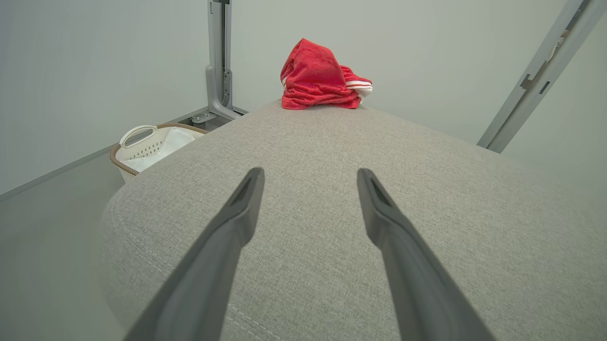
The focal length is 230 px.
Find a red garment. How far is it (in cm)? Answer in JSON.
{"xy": [315, 77], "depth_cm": 43.4}
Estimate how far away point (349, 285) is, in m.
0.194
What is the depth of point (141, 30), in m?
0.614
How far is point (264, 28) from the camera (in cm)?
82.3
